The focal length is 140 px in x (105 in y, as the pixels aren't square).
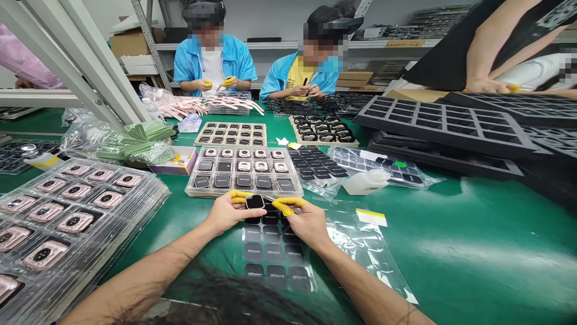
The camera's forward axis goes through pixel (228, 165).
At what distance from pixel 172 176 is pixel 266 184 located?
0.295m

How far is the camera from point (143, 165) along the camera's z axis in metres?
0.506

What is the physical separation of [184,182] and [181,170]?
51 millimetres

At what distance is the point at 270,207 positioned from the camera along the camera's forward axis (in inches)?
13.53

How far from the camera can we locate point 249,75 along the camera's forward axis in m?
0.961

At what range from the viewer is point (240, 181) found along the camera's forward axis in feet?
1.283

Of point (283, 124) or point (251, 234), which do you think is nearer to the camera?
point (251, 234)

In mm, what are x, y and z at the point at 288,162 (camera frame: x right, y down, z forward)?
(184, -13, 443)

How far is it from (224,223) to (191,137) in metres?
0.504

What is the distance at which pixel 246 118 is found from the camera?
79.4 centimetres

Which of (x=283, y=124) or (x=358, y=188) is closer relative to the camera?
(x=358, y=188)

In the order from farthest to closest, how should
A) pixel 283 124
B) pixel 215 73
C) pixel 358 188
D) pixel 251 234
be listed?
pixel 215 73 → pixel 283 124 → pixel 358 188 → pixel 251 234

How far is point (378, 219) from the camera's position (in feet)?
1.164

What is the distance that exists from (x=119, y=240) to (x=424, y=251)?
0.637 m

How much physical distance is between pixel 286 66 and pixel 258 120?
0.560m

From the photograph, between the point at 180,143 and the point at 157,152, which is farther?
the point at 180,143

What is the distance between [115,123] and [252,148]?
0.525 m

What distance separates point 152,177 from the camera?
33.0cm

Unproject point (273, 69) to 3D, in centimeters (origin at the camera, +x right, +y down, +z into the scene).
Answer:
(29.0, -81.2, 92.4)

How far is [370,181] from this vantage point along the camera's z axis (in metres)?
0.359

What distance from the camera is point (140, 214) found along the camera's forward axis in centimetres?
31.7

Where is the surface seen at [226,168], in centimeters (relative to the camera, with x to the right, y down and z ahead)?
(-0.5, 1.4, 43.1)

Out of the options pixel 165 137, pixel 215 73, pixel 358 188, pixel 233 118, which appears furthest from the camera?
pixel 215 73
